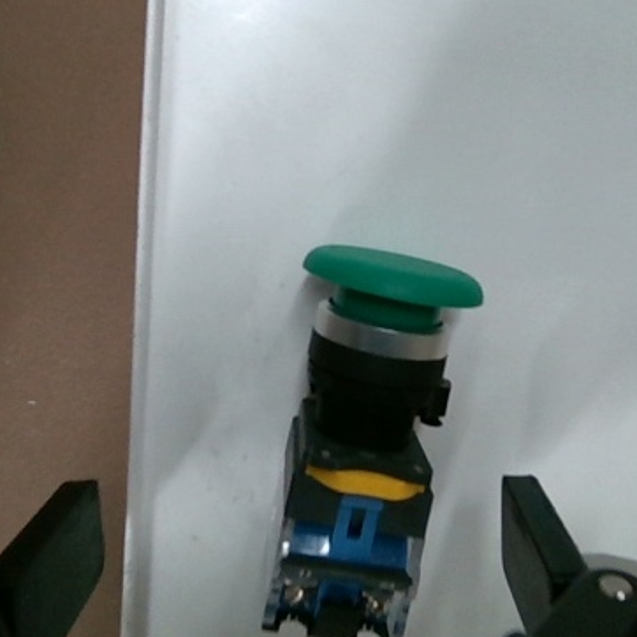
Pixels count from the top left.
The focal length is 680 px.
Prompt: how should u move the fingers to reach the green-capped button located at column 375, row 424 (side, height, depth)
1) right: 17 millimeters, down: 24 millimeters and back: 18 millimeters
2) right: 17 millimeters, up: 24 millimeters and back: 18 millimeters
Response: 2) right: 17 millimeters, up: 24 millimeters and back: 18 millimeters

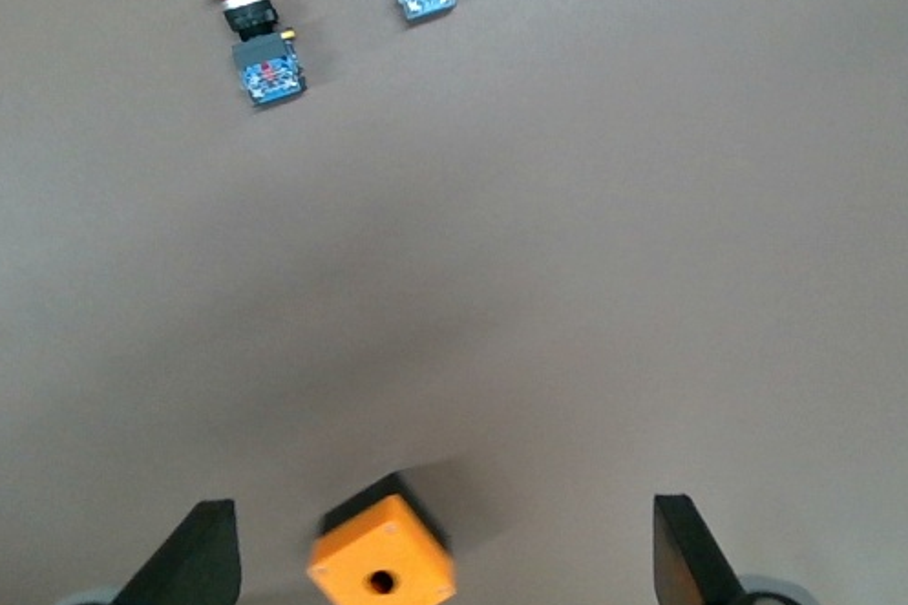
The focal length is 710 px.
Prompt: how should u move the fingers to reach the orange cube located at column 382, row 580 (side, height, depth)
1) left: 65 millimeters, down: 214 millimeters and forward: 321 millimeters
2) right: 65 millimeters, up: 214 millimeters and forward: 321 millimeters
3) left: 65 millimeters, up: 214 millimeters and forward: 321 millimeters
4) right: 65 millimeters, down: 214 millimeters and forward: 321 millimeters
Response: 1) left: 65 millimeters, down: 214 millimeters and forward: 321 millimeters

